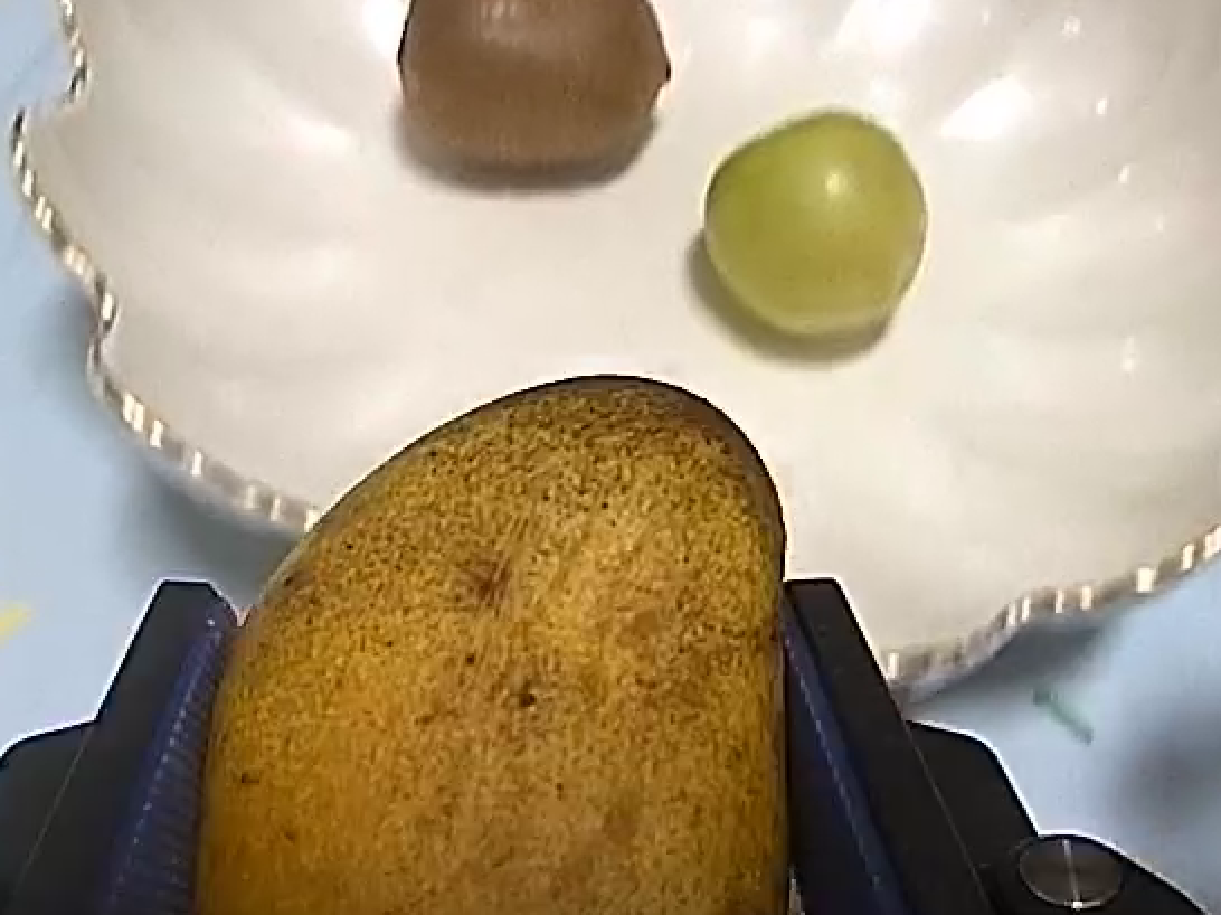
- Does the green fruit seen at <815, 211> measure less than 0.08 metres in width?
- Yes
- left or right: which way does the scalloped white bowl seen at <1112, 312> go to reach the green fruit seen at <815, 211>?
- Left
